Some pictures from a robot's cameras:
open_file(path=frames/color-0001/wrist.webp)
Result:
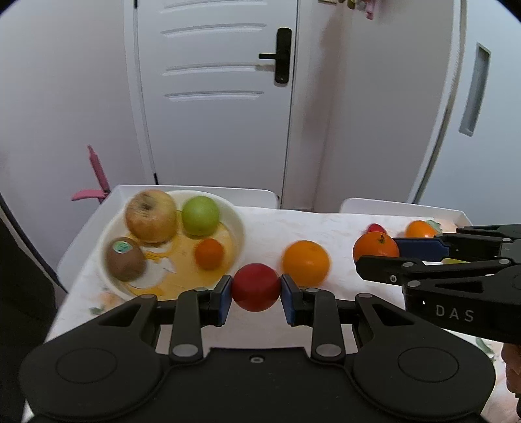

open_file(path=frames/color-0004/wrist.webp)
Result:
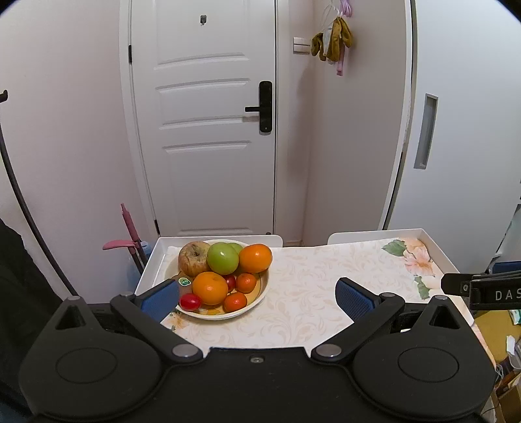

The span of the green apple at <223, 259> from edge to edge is 5.4 centimeters.
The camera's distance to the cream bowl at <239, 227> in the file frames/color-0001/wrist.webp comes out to 31.6 centimeters.
